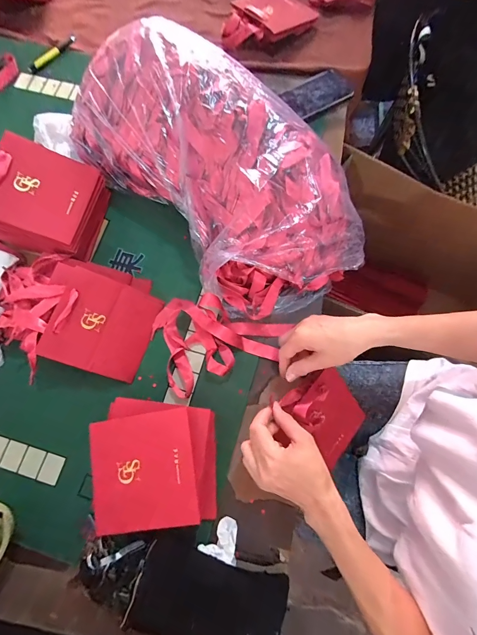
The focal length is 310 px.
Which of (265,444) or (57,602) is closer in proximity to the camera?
(265,444)

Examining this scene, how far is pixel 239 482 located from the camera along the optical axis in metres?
0.446

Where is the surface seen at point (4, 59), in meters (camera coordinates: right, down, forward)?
(-0.477, -0.525, 0.625)

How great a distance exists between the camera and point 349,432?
465 mm

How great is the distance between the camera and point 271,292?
1.603ft

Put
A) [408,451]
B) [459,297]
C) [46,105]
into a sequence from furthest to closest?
[459,297]
[46,105]
[408,451]

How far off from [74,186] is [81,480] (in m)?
0.454

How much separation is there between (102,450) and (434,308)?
3.078 ft

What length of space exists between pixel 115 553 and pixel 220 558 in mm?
138

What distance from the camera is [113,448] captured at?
41.4 cm

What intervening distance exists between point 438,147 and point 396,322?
2.348 ft

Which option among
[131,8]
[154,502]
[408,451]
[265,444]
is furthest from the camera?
[131,8]

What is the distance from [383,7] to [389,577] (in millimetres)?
1151

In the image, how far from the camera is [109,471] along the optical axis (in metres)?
0.406

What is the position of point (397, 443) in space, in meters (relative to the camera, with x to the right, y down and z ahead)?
(0.235, 0.187, 0.454)

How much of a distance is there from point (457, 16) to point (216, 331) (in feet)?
3.188

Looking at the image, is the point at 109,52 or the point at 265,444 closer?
the point at 265,444

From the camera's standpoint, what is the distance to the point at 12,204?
45.2cm

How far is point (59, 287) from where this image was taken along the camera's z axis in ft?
1.474

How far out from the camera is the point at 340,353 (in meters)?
0.378

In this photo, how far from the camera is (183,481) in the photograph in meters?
0.394

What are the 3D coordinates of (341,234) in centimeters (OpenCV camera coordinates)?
(15.4, -12.4, 45.9)

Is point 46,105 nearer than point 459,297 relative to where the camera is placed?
Yes
